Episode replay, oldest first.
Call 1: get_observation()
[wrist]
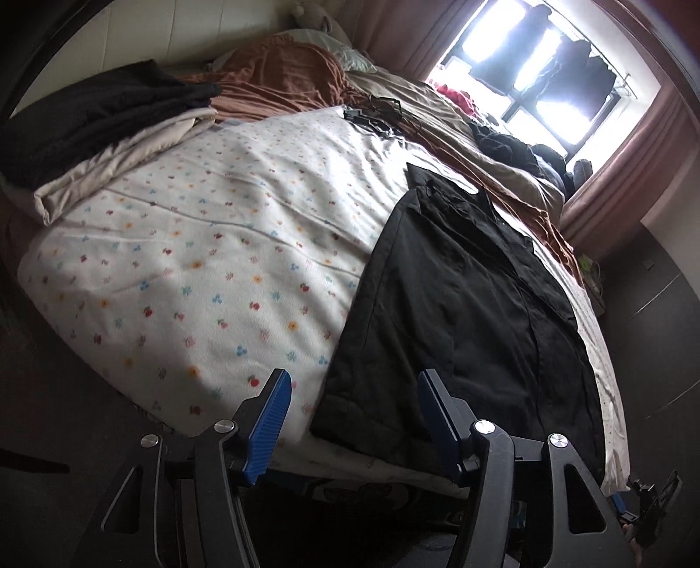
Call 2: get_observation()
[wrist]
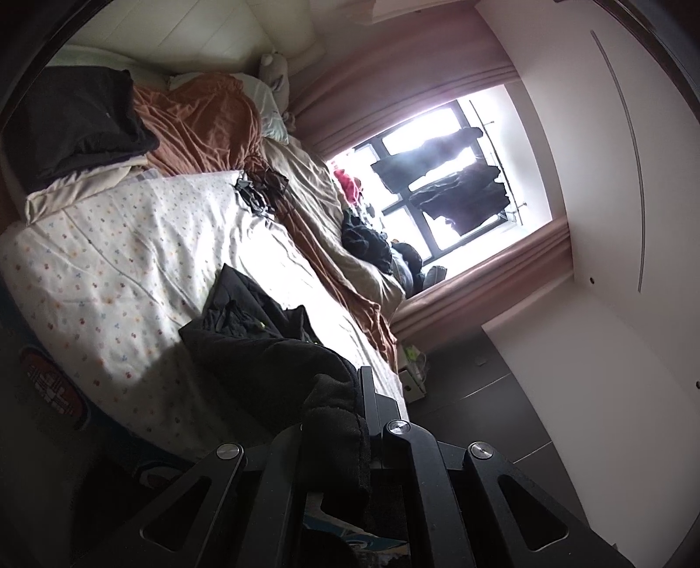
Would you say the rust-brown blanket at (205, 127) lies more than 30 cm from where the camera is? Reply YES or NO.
YES
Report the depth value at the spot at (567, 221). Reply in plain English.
172.4 cm from the camera.
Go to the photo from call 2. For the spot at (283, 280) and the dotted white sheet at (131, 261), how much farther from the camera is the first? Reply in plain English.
49.4 cm, approximately.
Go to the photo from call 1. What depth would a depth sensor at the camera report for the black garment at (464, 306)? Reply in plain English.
I'd estimate 28.6 cm.
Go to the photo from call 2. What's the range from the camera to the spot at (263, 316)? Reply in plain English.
The depth is 51.4 cm.
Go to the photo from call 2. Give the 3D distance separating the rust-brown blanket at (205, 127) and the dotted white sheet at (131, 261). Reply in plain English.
Looks like 65.6 cm.
